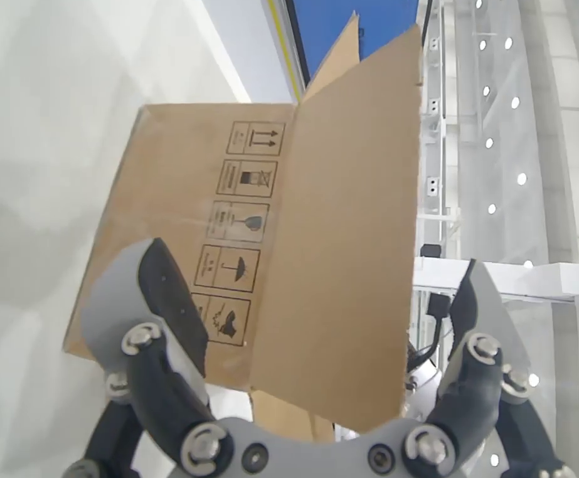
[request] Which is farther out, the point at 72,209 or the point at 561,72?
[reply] point at 561,72
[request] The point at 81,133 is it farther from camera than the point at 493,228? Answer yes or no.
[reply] No.
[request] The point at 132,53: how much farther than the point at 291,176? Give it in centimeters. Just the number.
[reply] 7.7
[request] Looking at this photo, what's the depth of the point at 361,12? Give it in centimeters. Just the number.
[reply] 211.3
